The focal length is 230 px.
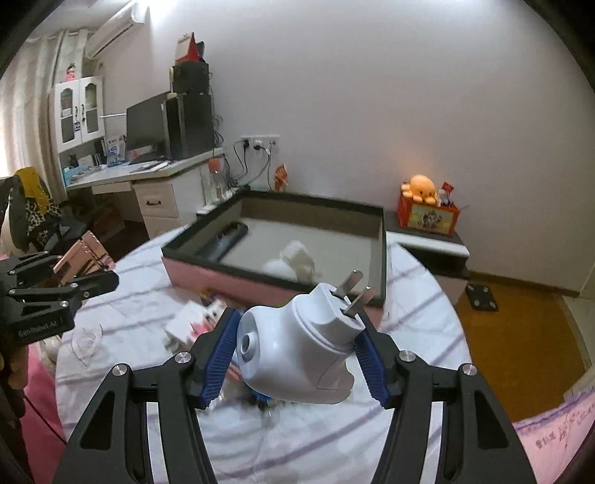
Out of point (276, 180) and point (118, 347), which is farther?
point (276, 180)

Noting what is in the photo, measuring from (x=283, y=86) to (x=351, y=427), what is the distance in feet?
4.60

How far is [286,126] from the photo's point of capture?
1.17 m

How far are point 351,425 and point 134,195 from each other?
2.38 meters

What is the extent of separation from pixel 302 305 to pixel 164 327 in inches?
8.52

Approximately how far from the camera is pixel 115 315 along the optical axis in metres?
0.23

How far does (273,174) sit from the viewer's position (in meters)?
1.35

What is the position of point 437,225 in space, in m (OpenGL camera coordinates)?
(0.761, 0.156, -1.036)

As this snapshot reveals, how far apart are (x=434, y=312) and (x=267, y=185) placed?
1305 millimetres

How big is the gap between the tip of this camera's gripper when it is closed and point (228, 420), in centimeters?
11.9

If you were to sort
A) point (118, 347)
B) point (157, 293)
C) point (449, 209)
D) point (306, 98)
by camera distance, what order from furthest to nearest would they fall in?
point (306, 98)
point (449, 209)
point (157, 293)
point (118, 347)

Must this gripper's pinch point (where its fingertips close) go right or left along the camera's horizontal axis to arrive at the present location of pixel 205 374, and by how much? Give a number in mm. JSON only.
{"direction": "left", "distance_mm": 31}

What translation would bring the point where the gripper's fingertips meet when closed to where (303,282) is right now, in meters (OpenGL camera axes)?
(0.009, 0.010, -0.088)

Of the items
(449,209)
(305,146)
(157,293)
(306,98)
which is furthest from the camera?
(305,146)

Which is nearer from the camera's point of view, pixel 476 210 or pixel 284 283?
pixel 284 283

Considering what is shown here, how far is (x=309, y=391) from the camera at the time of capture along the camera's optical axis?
0.09m

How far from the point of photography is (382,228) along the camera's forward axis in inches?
13.46

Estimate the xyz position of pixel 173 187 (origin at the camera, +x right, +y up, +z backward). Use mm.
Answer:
(-573, 325, -956)

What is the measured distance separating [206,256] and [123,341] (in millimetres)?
177

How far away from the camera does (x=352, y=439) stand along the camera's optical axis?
0.14 meters

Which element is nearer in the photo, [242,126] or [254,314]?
[254,314]

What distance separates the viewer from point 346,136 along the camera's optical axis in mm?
1118

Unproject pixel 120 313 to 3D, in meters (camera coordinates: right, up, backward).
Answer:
(-0.233, -0.078, -0.238)

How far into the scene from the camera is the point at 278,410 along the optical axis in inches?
6.40

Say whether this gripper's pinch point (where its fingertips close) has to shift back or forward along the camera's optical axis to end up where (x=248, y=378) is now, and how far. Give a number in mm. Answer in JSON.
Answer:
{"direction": "back", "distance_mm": 42}

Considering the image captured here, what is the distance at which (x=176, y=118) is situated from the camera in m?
0.94

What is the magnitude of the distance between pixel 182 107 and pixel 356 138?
955mm
